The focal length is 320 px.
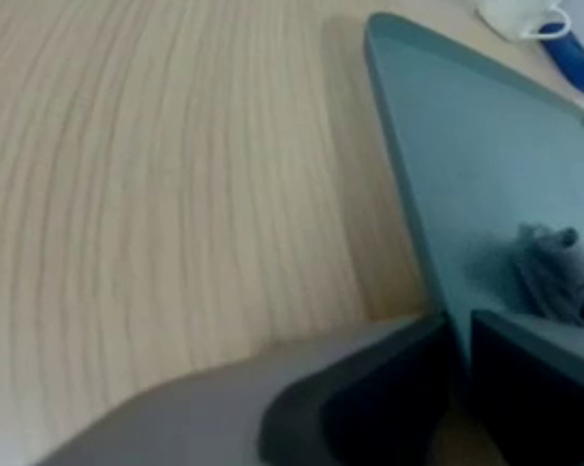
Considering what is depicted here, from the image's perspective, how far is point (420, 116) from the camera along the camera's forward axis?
0.156 metres

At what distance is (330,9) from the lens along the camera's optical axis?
179mm

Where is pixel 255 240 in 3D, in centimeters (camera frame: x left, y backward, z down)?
(1.1, -10.4, 0.2)

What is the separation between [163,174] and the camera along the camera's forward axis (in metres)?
0.103

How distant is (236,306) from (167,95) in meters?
0.075

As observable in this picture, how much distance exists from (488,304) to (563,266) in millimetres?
40

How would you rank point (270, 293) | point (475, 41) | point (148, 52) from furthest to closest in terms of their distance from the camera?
point (475, 41) → point (148, 52) → point (270, 293)

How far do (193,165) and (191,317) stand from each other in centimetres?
4.6

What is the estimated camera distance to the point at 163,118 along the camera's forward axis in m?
0.111

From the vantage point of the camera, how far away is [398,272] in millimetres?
120

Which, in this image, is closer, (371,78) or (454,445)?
(454,445)

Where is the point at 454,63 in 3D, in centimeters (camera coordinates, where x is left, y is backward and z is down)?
(-11.4, -19.7, -12.8)

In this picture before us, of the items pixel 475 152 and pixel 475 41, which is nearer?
pixel 475 152

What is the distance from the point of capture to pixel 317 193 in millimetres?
118

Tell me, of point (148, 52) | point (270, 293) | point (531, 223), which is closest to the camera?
point (270, 293)

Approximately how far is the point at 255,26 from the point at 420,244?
0.427ft

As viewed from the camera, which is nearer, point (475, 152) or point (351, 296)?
point (351, 296)

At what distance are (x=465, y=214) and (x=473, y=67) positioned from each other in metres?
0.150

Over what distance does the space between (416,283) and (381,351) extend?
4.8 centimetres

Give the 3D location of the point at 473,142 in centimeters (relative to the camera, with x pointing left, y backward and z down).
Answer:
(-10.2, -16.0, -5.1)

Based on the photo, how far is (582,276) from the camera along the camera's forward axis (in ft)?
0.335

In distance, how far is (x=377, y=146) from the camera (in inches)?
5.59

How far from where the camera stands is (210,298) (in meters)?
0.093
